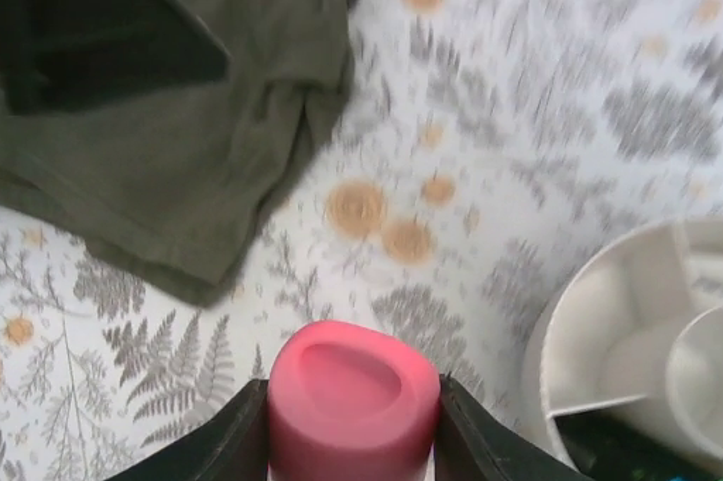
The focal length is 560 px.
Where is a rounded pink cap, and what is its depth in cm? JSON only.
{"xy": [352, 391], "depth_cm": 12.6}
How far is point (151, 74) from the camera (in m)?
0.206
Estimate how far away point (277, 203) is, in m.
0.363
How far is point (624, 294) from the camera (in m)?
0.275
